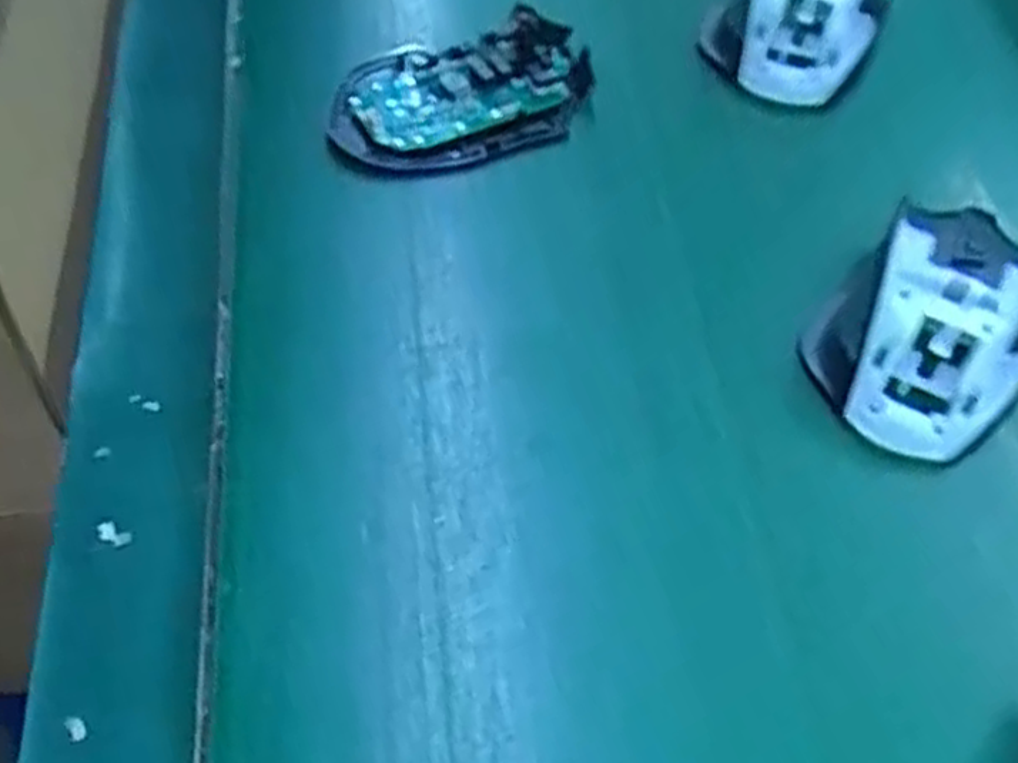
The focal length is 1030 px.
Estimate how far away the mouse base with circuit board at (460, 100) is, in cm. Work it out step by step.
Opposite edges: (331, 147), (589, 52)
Real size: about 11.6 cm
Apparent size = sqrt((589 - 331)^2 + (147 - 52)^2) = 275 px
Distance from the camera = focal length * real size / apparent size = 1030 * 11.6 / 275 = 43.4 cm
